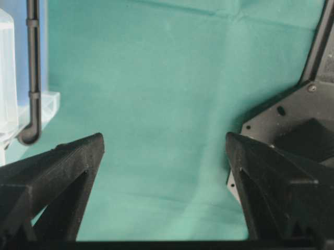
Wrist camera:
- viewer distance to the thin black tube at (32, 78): 279 millimeters
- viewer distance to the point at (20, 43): 262 millimeters
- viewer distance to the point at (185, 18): 359 millimeters
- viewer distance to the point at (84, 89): 389 millimeters
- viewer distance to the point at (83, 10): 357 millimeters
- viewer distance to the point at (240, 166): 138 millimeters
